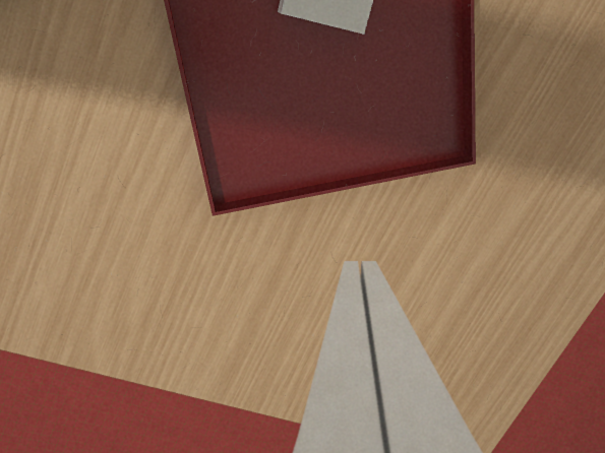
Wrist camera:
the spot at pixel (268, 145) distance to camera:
0.403 meters
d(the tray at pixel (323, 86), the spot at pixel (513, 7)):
0.144 meters
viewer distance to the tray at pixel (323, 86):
0.393 meters
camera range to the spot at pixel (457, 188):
0.448 meters
